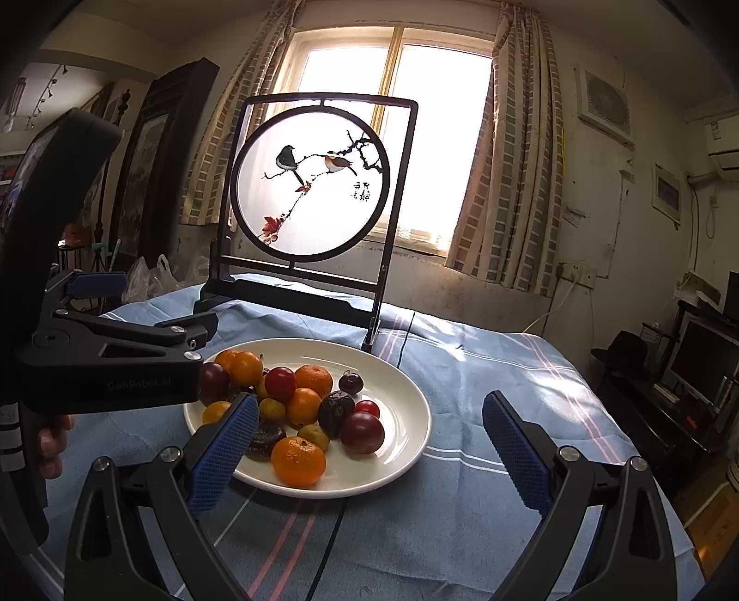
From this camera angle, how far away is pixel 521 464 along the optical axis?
7.7 cm

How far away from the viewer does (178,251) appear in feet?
4.446

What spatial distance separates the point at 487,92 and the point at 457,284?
822 mm

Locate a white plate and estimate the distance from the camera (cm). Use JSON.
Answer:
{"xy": [407, 393], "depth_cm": 32.4}

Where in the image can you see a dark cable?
(334, 532)

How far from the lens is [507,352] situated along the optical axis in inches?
22.56

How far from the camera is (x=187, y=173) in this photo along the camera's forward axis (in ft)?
4.001

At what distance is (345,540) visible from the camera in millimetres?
157

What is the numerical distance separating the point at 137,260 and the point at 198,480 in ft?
4.637

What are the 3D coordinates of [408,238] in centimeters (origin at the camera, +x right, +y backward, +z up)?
(15.3, -113.7, 31.3)

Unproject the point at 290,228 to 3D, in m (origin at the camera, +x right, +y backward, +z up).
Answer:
(-0.146, -0.484, 0.156)

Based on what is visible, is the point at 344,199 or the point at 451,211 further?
the point at 451,211

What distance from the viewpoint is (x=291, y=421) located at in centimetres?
25.3

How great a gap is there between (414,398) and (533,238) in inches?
33.93

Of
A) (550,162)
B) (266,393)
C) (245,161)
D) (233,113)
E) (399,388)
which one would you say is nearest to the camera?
(266,393)

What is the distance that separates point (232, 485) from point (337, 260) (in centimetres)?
109.6

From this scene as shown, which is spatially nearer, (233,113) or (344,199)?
(344,199)

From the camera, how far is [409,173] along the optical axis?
1.092 m

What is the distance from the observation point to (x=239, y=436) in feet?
0.307
